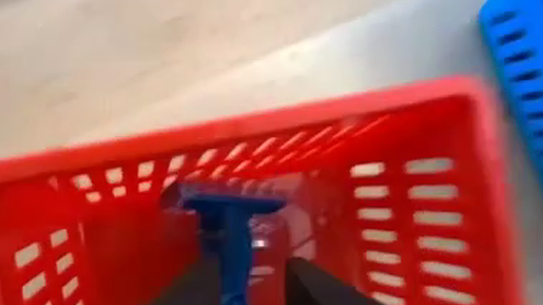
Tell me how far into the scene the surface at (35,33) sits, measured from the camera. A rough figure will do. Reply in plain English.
Estimated at 14 centimeters.
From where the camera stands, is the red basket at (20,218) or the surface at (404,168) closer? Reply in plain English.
The red basket at (20,218) is in front.
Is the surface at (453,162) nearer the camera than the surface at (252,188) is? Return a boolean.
True
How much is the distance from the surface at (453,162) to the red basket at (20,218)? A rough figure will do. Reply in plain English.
Close to 10 centimeters.
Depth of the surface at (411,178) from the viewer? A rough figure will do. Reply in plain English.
13 centimeters or so.
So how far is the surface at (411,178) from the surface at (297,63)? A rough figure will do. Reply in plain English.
My estimate is 6 centimeters.
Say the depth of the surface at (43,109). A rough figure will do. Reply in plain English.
Its depth is about 14 centimeters.
